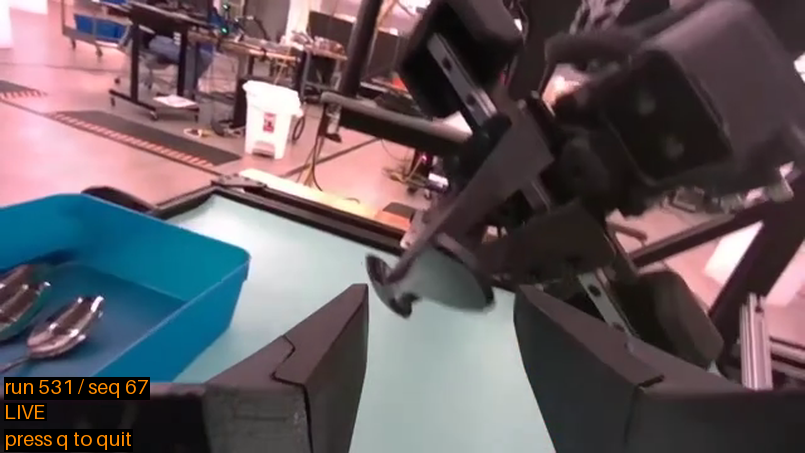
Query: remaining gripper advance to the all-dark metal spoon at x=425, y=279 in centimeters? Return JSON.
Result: {"estimate_cm": 3.7}
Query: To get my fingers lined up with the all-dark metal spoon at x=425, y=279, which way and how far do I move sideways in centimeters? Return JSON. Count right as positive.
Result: {"right_cm": -0.3}
